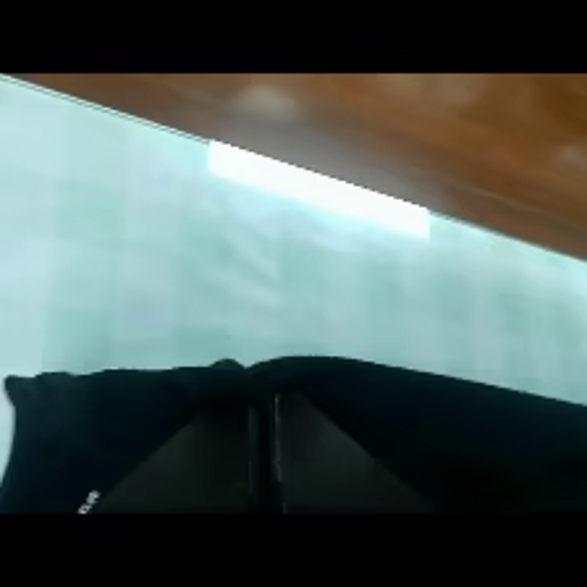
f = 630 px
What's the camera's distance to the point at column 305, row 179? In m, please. 0.500 m
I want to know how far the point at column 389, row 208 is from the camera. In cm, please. 53.7 cm
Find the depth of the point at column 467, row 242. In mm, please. 580 mm
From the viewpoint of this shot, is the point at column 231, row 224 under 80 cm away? Yes
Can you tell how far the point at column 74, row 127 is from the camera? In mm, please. 407 mm
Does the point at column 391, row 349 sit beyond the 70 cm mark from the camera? No
